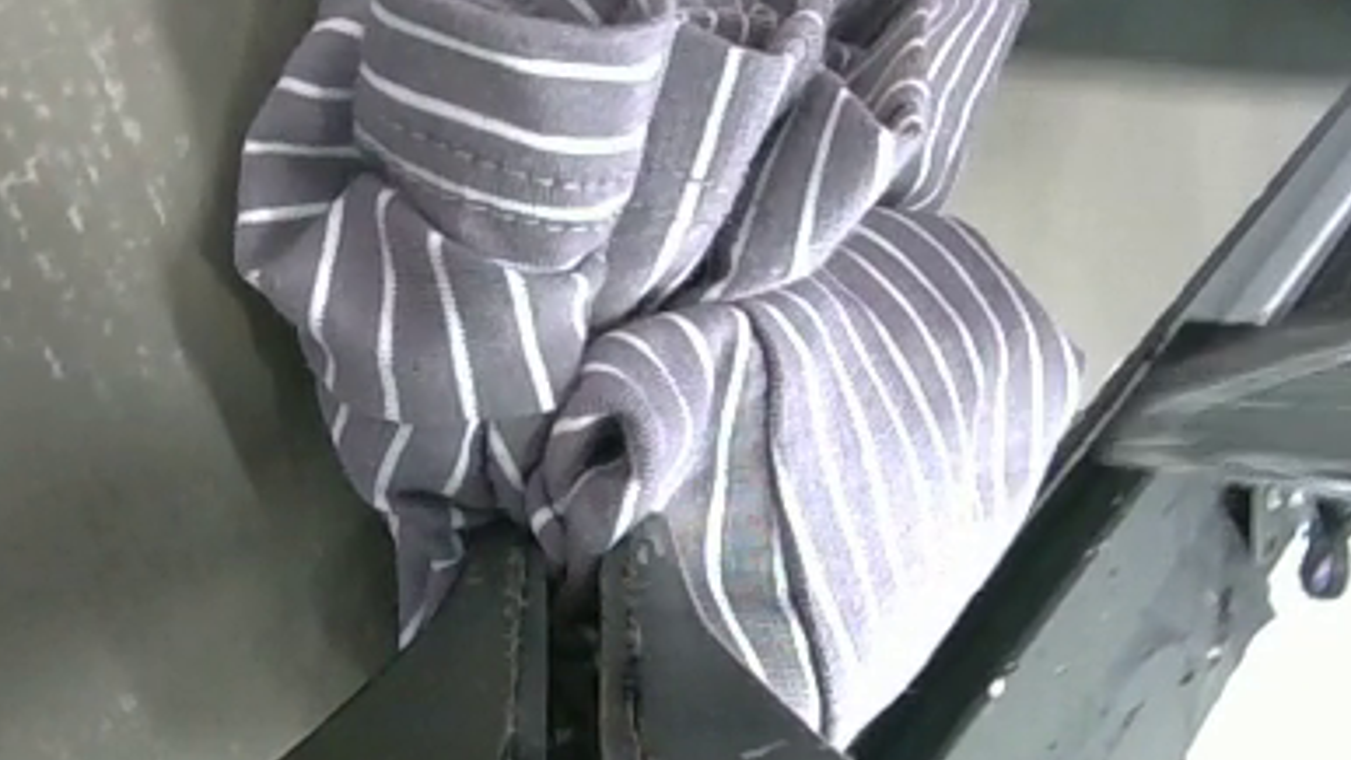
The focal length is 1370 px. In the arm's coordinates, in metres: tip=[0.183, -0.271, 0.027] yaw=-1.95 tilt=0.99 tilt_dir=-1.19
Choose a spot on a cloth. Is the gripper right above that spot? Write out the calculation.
Cloth: at (610, 253)
Going straight down, the gripper lands at: (469, 507)
Error right in the picture ≈ -0.007 m (measured in the arm's xy plane; from this camera angle, the point appears right of the landing spot)
Error up in the picture ≈ 0.034 m
Picture right, in the arm's axes = (cos(yaw), sin(yaw)) = (cos(-1.95), sin(-1.95)) = (-0.370, -0.929)
Picture up, in the arm's axes = (-sin(yaw), cos(yaw)) = (0.929, -0.370)
Move = error right × picture right + error up × picture up = -0.007 × (-0.370, -0.929) + 0.034 × (0.929, -0.370) = (0.034, -0.006) m
Target = tip + move = (0.183, -0.271) + (0.034, -0.006) = (0.217, -0.277) m
Distance to move = √(0.034² + (-0.006)²) = 0.035 m
Lined up (within 0.02 m)? 0.035 ≥ 0.02, so no
